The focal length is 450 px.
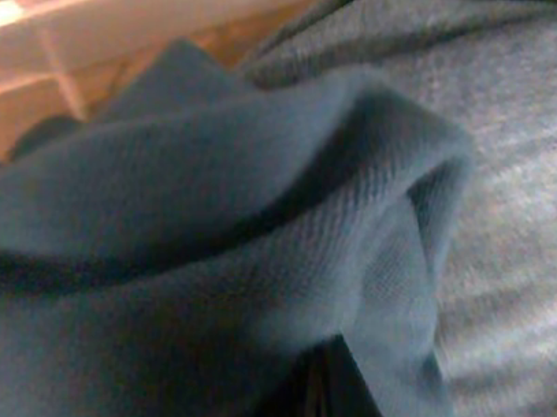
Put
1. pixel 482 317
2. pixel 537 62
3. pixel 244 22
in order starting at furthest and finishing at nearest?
1. pixel 244 22
2. pixel 482 317
3. pixel 537 62

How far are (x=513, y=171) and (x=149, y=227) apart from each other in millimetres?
97

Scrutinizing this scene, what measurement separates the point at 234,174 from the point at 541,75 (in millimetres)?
79

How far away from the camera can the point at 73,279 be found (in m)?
0.117

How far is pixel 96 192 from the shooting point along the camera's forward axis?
0.109 meters

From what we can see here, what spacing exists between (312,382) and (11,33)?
17.0 centimetres

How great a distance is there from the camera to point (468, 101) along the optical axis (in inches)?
4.22

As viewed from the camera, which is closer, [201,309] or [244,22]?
[201,309]

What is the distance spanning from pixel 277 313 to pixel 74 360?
0.050m

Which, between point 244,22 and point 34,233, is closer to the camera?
point 34,233

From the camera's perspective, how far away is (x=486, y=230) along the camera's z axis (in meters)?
0.128

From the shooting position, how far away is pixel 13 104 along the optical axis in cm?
18.2

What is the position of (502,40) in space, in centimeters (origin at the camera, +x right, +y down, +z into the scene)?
(5.4, -4.0, 10.0)

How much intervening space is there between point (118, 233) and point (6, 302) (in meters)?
0.035

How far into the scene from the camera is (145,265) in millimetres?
114

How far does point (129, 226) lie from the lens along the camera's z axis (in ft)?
0.365

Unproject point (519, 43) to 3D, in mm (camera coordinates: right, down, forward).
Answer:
(57, -39, 99)

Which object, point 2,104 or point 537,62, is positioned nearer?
point 537,62

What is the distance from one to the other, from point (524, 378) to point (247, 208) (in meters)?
0.129

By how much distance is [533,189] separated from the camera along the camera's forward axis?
119 millimetres

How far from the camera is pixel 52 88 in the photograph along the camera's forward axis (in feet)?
0.588

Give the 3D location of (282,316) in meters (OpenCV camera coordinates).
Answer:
(0.001, 0.023, 0.096)

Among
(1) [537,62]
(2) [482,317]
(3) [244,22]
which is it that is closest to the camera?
(1) [537,62]
